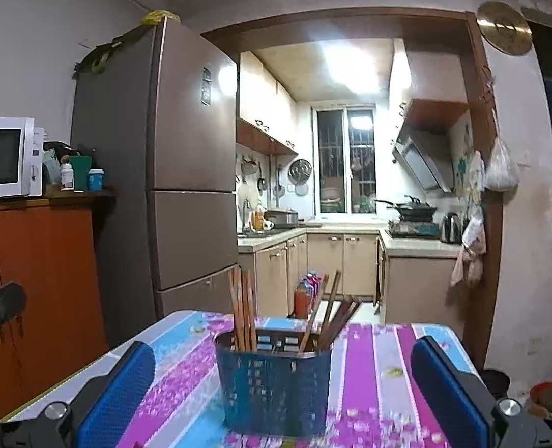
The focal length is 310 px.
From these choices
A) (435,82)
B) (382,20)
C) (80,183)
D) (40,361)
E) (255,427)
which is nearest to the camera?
(255,427)

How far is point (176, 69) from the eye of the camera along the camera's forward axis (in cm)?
104.6

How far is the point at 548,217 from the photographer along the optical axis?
1.130m

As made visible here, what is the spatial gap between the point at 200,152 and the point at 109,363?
890mm

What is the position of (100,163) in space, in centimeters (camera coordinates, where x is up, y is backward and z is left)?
(26.1, -111.6, 71.2)

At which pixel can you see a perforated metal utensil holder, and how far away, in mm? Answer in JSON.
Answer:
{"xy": [274, 388], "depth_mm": 340}

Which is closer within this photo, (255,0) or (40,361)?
(40,361)

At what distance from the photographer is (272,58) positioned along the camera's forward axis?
2.476 metres

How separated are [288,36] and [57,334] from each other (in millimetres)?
1876

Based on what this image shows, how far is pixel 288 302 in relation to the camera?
8.675 feet

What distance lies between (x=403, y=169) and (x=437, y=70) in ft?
6.206

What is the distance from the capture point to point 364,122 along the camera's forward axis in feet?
11.777

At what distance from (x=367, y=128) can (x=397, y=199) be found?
0.948m

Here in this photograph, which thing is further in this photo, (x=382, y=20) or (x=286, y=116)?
(x=286, y=116)

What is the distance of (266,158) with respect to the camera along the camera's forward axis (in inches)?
144.44

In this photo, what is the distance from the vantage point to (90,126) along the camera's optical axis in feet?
3.770

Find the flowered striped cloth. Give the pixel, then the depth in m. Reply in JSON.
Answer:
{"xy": [383, 429], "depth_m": 0.347}

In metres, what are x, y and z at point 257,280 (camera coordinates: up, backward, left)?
(-0.358, -1.965, 0.117)

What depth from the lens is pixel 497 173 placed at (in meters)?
1.165
